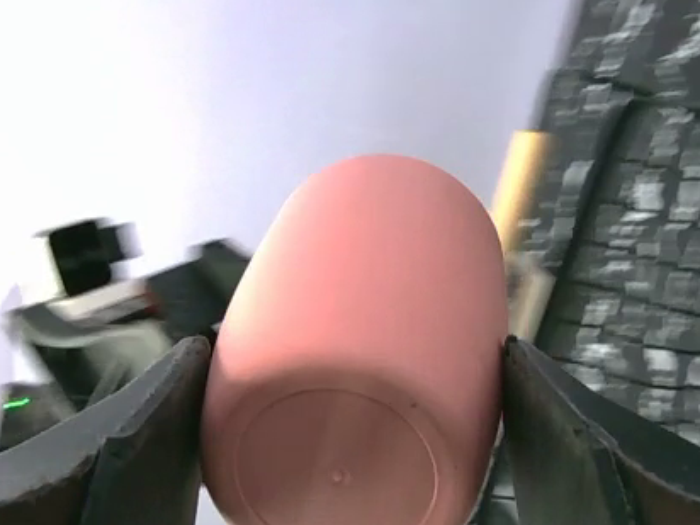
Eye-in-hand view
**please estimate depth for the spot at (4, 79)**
72.1 cm.

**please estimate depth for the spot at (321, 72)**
76.9 cm.

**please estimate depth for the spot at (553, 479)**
10.5 cm.

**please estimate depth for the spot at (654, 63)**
59.6 cm.

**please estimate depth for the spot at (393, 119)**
79.5 cm.

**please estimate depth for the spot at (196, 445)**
12.1 cm.

